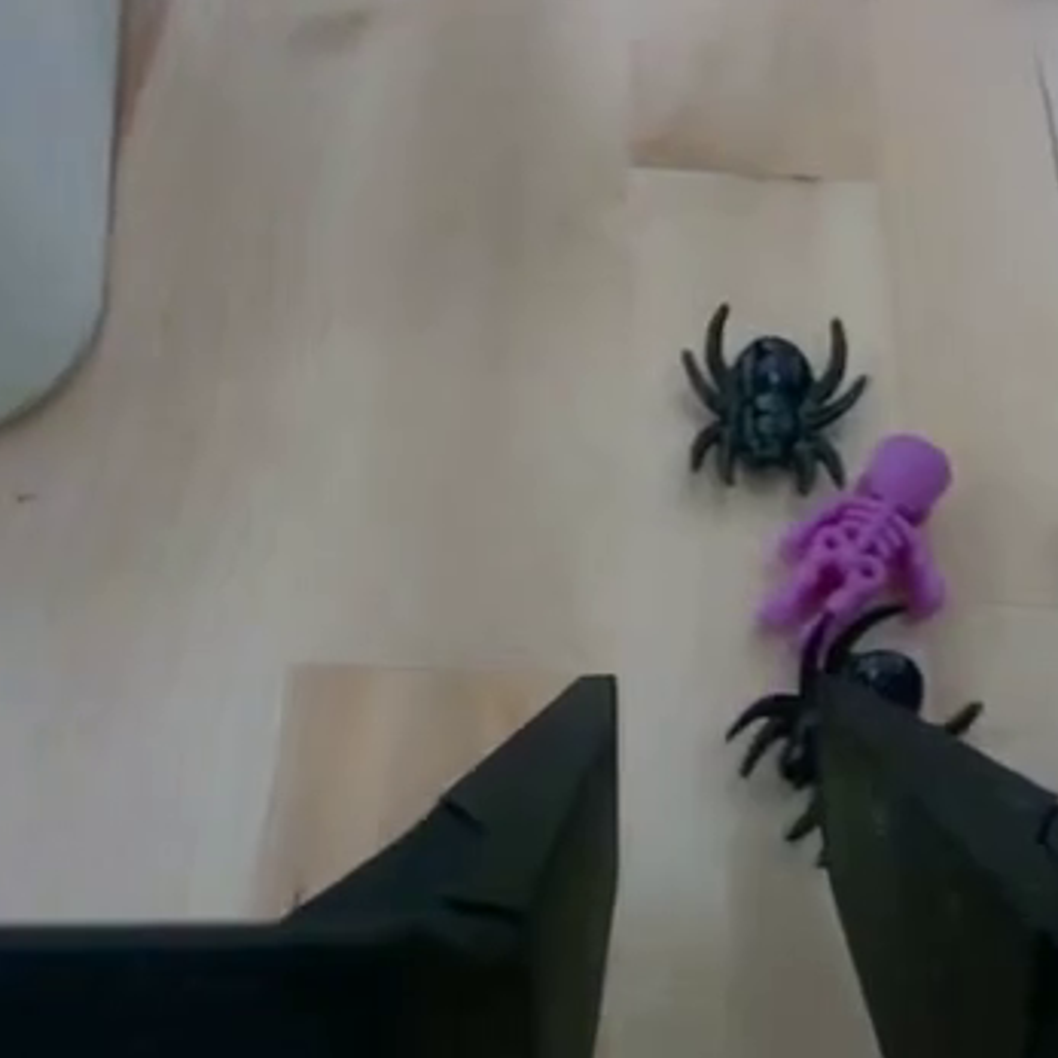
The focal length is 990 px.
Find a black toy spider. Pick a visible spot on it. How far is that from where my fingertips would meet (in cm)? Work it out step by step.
Where the fingertips would meet: pixel (722, 721), depth: about 11.0 cm
Black toy spider: pixel (775, 407), depth: about 14.8 cm
Forward = object depth - fingertip depth = 14.8 - 11.0 = 3.8 cm
Right of the fingertips: about 1.2 cm
Down from the fingertips: about -4.0 cm
Straight-line distance = sqrt(forward^2 + right^2 + down^2) = sqrt(3.8^2 + 1.2^2 + (-4.0)^2) = 5.6 cm
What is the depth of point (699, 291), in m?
0.161
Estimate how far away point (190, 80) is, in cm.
17.4
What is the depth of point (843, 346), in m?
0.151
